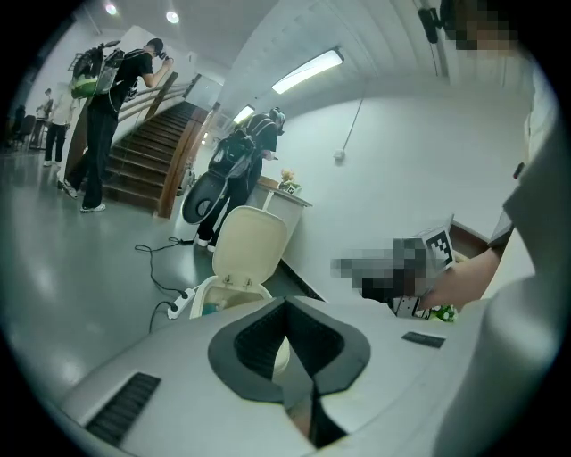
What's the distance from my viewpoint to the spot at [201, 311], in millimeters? about 241 mm
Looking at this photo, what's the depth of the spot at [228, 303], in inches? about 16.3 in
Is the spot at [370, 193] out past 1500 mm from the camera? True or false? false
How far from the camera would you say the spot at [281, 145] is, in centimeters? about 213.2 cm
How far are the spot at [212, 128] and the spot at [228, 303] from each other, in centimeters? about 605.4 cm
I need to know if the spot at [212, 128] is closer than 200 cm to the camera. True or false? false
